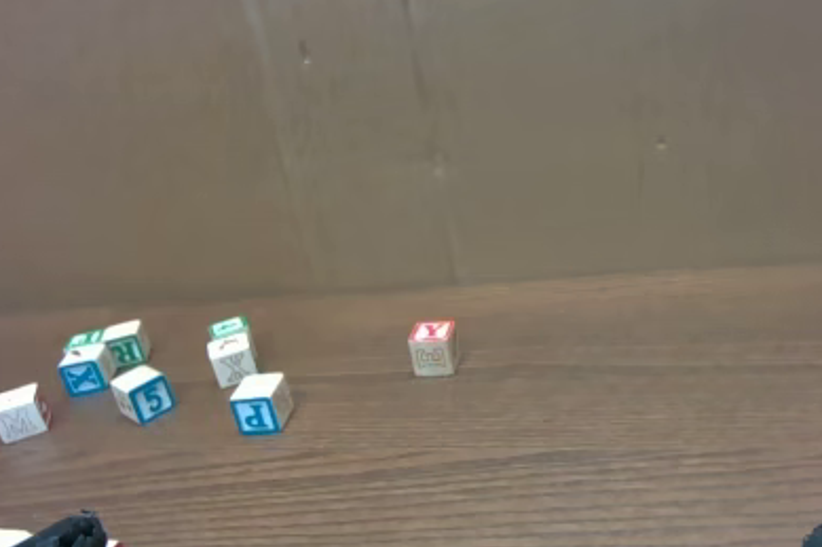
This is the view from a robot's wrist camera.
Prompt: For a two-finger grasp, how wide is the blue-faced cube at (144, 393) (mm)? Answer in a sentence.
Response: The breadth of the blue-faced cube at (144, 393) is about 38 millimeters.

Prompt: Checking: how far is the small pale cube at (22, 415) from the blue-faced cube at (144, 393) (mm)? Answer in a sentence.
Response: A string stretched from the small pale cube at (22, 415) to the blue-faced cube at (144, 393) would measure 96 millimeters.

